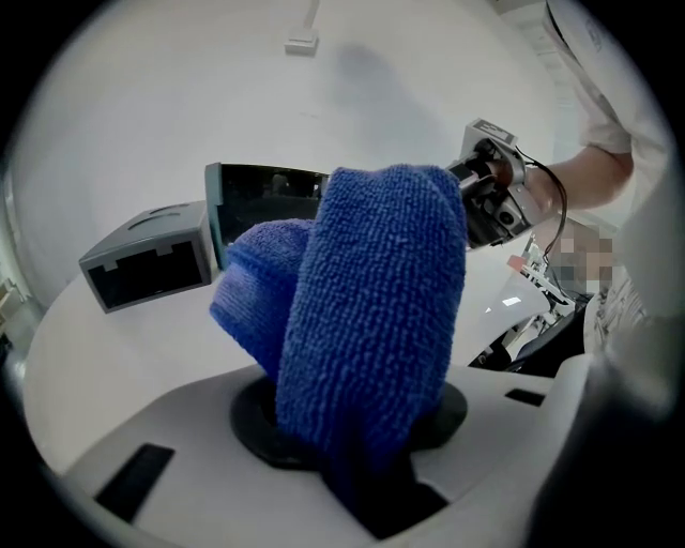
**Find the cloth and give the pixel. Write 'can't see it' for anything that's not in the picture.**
365,321

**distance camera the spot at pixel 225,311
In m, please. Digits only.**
0.063

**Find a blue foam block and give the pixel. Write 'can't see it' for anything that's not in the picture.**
can't see it

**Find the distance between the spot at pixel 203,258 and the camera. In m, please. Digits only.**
0.138

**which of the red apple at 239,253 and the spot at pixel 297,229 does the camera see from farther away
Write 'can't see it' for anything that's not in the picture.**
can't see it

